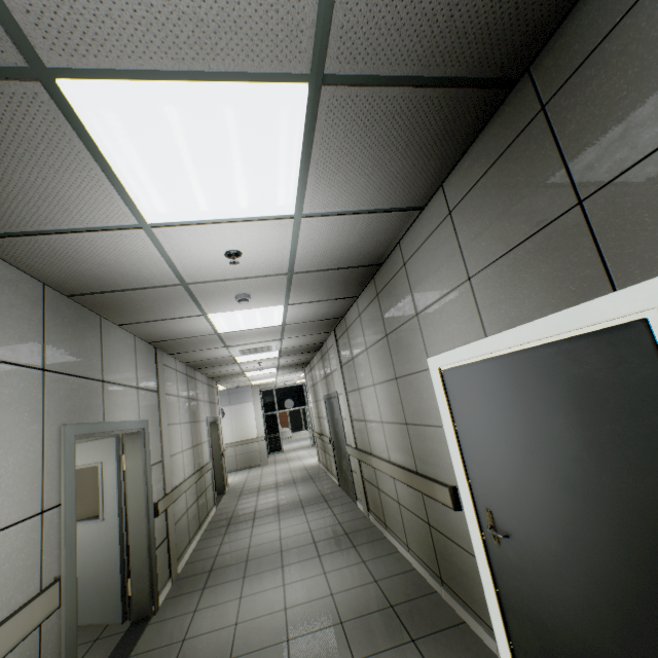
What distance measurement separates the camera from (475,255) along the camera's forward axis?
2.06 metres

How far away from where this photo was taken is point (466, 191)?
2.07 metres

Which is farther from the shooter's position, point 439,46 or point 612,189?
point 439,46

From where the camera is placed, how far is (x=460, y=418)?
2455mm

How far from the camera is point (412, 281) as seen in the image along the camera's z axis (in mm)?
2924

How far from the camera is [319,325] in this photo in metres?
5.66

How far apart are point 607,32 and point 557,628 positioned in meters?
2.79

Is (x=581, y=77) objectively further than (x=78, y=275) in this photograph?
No

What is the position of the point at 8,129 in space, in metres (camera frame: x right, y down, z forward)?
(-1.31, -0.82, 1.35)

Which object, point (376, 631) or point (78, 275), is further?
point (376, 631)

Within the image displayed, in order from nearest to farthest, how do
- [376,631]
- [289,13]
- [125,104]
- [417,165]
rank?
[289,13], [125,104], [417,165], [376,631]

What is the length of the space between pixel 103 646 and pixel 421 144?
5.36 m

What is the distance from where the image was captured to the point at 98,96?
1.29 metres

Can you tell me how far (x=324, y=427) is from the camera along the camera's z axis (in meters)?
9.19

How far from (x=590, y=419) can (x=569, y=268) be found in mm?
674

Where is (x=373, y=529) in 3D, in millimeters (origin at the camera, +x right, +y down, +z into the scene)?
(682, 3064, 5016)

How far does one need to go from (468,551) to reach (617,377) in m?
2.05

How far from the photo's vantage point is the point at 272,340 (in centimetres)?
611

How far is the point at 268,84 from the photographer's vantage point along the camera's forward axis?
54.0 inches

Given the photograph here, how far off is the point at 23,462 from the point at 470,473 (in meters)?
3.07

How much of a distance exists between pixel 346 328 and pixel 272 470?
8.67 m

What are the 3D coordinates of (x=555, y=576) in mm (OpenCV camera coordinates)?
(1214, 1324, 1762)

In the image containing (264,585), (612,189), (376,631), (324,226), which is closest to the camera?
(612,189)
